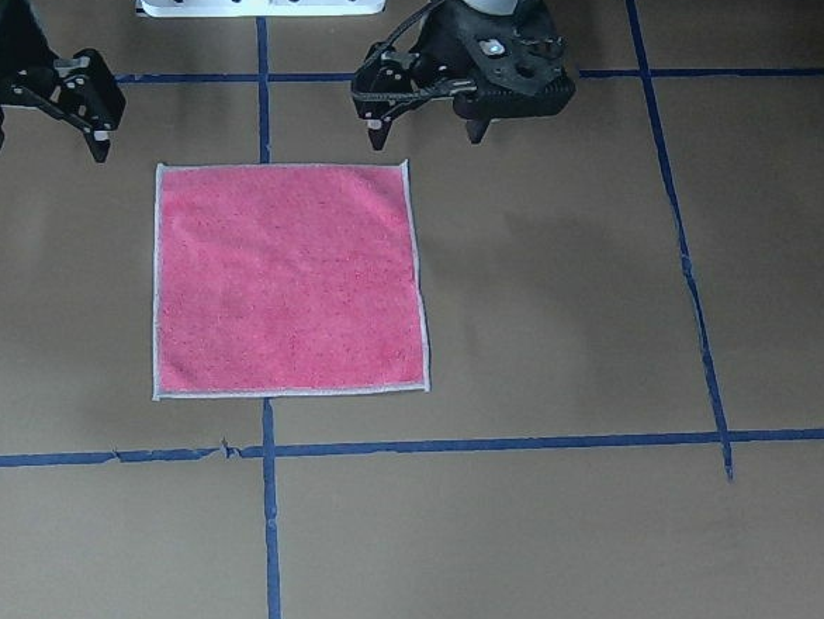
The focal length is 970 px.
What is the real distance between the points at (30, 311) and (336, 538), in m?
0.345
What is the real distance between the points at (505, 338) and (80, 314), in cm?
38.8
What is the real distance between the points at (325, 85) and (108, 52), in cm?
22.7
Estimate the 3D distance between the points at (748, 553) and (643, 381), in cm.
16.9
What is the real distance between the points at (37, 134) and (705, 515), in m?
0.717
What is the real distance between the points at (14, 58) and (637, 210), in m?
0.597
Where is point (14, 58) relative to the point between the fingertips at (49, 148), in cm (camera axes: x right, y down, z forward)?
1.3, -3.8, -12.6
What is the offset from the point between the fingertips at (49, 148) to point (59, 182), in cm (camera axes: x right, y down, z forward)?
-3.1, 0.6, 13.8
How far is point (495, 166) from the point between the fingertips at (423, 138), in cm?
14.2
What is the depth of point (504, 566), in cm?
80.7
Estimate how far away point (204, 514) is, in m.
0.812
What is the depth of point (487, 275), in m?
0.916
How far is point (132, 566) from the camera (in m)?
0.791
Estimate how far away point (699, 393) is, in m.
0.878
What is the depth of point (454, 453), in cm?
84.2
